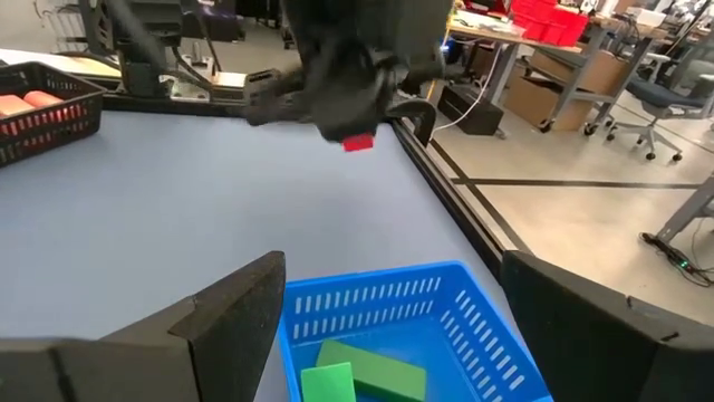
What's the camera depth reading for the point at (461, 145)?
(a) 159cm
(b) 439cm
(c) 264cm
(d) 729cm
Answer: c
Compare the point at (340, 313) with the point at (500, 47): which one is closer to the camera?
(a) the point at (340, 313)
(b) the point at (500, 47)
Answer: a
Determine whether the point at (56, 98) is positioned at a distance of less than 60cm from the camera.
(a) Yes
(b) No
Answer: a
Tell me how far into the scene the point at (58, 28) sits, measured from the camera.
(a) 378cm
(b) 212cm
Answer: b
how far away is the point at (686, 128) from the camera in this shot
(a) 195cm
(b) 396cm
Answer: b
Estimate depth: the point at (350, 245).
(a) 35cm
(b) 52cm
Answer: a
